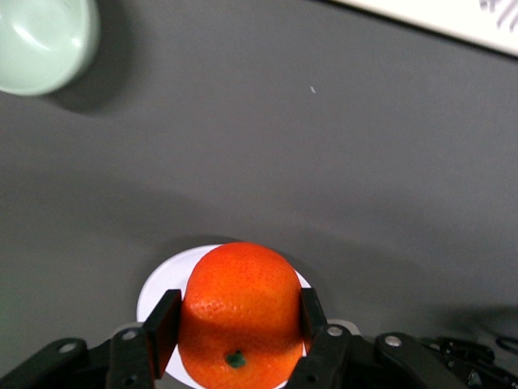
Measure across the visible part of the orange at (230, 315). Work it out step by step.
Physical size ≈ 5.4 cm
Opposite edges: (180, 315), (299, 315)
Size in pixels = 299 − 180 = 119 px
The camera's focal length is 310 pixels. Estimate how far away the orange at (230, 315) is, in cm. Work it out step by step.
Depth = focal length × physical size / size in pixels = 310 × 5.4 / 119 = 14.1 cm
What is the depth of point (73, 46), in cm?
29.6
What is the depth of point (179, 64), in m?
0.308
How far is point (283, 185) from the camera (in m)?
0.346
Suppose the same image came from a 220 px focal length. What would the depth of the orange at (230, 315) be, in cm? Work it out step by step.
Depth = focal length × physical size / size in pixels = 220 × 5.4 / 119 = 10.0 cm
